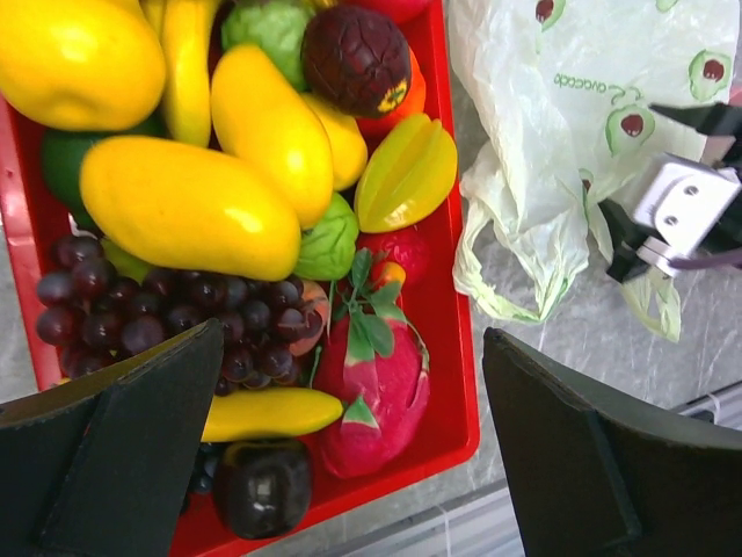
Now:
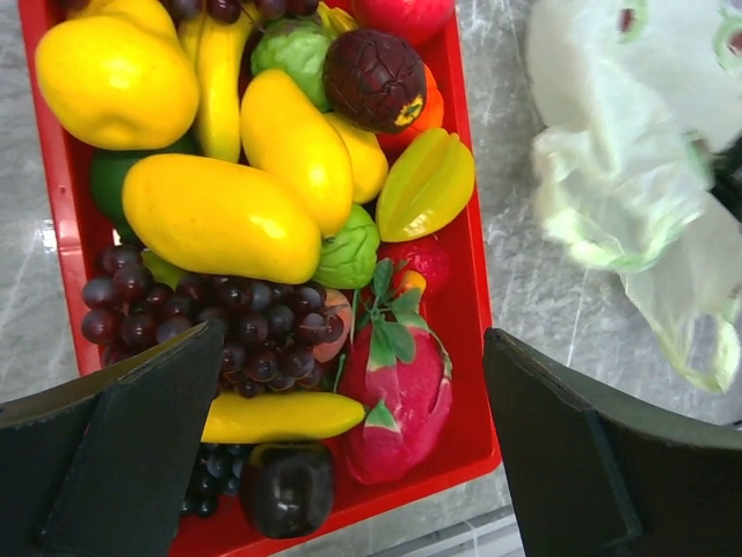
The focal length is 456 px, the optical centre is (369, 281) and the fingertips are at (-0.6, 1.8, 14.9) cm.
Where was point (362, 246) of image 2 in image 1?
[341, 237]
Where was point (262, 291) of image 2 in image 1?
[237, 286]
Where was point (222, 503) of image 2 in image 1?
[192, 501]
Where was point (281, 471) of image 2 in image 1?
[257, 471]
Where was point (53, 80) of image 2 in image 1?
out of view
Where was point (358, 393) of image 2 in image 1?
[336, 389]
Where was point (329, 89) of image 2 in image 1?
[308, 69]
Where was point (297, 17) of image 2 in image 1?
out of view
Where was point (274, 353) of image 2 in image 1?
[249, 351]
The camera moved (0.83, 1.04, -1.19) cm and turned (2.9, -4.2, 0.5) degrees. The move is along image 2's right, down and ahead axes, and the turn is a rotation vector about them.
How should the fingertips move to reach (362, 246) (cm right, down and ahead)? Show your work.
Match in image 1: (341, 237)
Lens distortion: small
Corrected for the turn = (341, 237) rotated by (-2.9, 4.2, -0.5) degrees = (374, 260)
Shift in y = 260 - 246 = 14 px
Pixels from centre = 260 - 281 = -21 px
Depth = (focal length * move down - pixels from centre * move ahead) / shift = (456 * 1.04 - (-21) * (-1.19)) / 14 = (474.24 - 24.99) / 14 = 449.25 / 14 = 32.1 cm
Right of the camera = (x - centre x) * depth / focal length = (362 - 369) * 32.1 / 456 = -0.5 cm
Down from the camera = (y - centre y) * depth / focal length = (246 - 281) * 32.1 / 456 = -2.5 cm
Offset = (right, down, depth) - fingertips = (-0.5, -2.5, 32.1) - (-0.6, 1.8, 14.9) = (0.1, -4.3, 17.2) cm
Would closing now pinch that exact spot? no
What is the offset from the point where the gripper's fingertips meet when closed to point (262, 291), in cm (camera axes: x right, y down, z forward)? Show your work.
Match in image 1: (237, 286)
Lens distortion: small
Corrected for the turn = (237, 286) rotated by (-2.9, 4.2, -0.5) degrees = (272, 310)
Shift in y = 310 - 291 = 19 px
Pixels from centre = 310 - 281 = 29 px
Depth = (focal length * move down - pixels from centre * move ahead) / shift = (456 * 1.04 - 29 * (-1.19)) / 19 = (474.24 - (-34.51)) / 19 = 508.75 / 19 = 26.8 cm
Right of the camera = (x - centre x) * depth / focal length = (262 - 369) * 26.8 / 456 = -6.3 cm
Down from the camera = (y - centre y) * depth / focal length = (291 - 281) * 26.8 / 456 = 0.6 cm
Offset = (right, down, depth) - fingertips = (-6.3, 0.6, 26.8) - (-0.6, 1.8, 14.9) = (-5.7, -1.2, 11.9) cm
Would closing now pinch that exact spot? no
